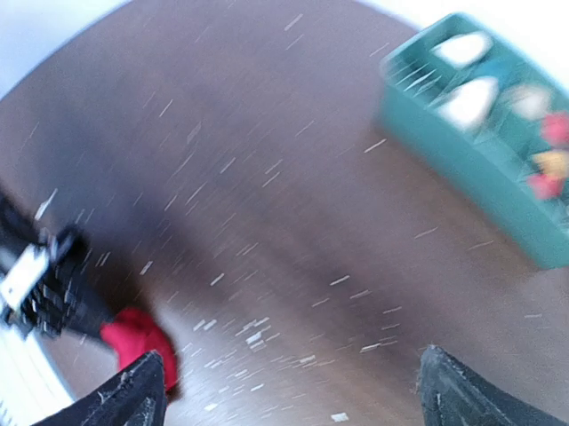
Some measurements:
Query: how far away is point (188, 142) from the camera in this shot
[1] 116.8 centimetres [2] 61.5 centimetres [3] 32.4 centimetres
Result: [3] 32.4 centimetres
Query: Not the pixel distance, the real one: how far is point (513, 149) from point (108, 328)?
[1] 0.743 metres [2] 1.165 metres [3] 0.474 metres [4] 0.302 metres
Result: [3] 0.474 metres
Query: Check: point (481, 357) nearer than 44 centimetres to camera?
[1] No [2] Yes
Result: [2] Yes
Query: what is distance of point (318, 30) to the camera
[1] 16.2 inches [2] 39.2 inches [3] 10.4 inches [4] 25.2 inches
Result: [1] 16.2 inches
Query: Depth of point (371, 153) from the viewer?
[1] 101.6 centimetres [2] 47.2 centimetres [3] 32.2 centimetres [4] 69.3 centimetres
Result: [3] 32.2 centimetres
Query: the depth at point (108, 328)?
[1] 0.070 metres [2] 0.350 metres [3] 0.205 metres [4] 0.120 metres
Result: [3] 0.205 metres
